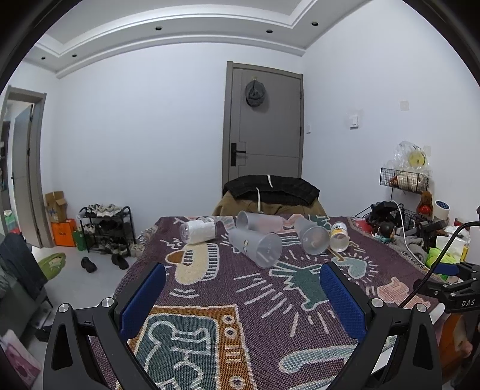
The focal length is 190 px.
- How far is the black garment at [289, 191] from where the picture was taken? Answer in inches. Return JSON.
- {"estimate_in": 36.3}
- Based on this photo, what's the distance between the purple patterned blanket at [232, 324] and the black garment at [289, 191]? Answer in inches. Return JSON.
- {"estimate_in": 29.9}
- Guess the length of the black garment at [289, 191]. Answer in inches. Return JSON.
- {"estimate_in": 19.1}
